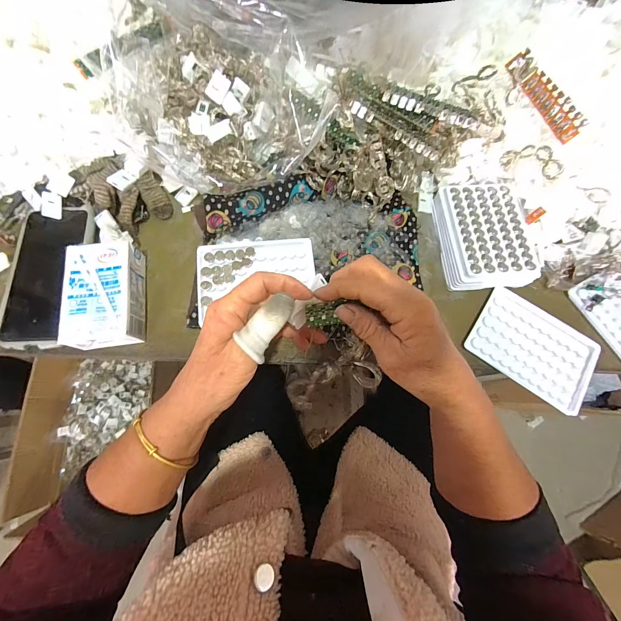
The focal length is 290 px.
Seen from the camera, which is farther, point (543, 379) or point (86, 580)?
point (543, 379)

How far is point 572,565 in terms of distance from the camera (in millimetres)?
243

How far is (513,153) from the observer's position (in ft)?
1.140

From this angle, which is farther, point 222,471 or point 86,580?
point 222,471

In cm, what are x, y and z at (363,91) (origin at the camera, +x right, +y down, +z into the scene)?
(6.4, -26.5, 35.6)

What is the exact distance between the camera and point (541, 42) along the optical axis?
1.195ft

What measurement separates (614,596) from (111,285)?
1.410 meters

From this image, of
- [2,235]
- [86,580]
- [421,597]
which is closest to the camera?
[421,597]

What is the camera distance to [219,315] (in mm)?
222

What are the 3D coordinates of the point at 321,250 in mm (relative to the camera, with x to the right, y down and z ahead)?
(14, -75, 367)

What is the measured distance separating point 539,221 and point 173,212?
457 millimetres

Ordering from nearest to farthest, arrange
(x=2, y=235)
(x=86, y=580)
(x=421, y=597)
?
(x=421, y=597), (x=86, y=580), (x=2, y=235)

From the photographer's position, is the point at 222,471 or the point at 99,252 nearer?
the point at 99,252

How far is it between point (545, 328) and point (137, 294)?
0.469m

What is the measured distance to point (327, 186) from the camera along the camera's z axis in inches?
14.65

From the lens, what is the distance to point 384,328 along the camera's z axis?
0.740 ft

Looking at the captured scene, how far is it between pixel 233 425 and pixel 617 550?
1.145 metres

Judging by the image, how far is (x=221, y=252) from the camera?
13.11 inches

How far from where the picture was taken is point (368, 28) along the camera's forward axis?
402 millimetres

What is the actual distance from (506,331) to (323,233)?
0.808 ft

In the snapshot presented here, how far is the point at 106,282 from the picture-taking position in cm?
30.9

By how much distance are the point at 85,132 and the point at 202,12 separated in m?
0.201

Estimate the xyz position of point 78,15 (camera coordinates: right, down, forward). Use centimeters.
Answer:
(-31.0, -39.5, 39.4)
